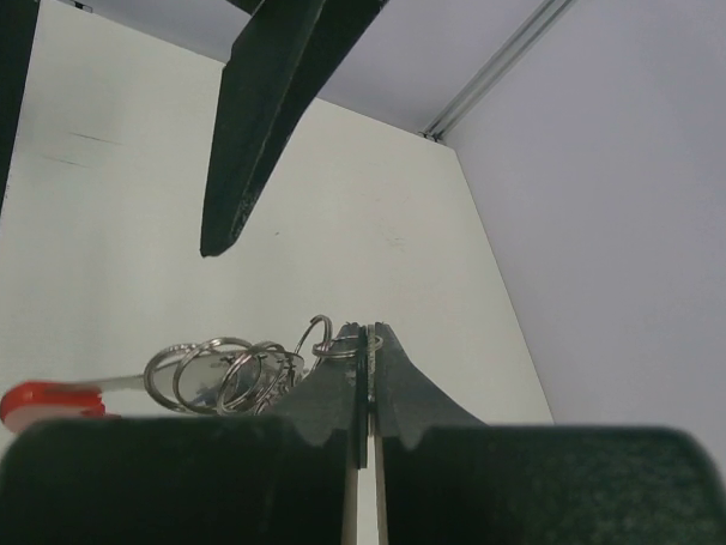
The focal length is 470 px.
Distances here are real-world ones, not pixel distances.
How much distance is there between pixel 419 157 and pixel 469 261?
0.742ft

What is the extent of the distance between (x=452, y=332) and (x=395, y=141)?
14.92 inches

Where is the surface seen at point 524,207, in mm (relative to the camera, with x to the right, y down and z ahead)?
(279, -112, 806)

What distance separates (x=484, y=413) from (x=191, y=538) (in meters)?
0.65

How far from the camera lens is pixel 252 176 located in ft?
0.40

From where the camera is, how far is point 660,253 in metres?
0.61

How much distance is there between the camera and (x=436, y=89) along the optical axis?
0.93m

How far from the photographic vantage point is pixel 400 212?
756 millimetres

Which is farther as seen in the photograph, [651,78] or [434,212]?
[434,212]

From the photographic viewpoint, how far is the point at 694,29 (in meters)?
0.61

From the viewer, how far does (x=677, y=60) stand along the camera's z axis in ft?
2.05

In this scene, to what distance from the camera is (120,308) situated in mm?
437

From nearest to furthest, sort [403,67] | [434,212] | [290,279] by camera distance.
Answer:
[290,279], [434,212], [403,67]

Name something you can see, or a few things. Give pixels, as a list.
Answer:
- keyring [330,351]

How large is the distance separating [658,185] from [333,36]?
0.66 m

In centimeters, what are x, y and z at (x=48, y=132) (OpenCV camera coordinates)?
(-32.6, -14.5, 48.8)

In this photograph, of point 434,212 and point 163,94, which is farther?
point 434,212

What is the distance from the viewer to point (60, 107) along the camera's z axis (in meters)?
0.51
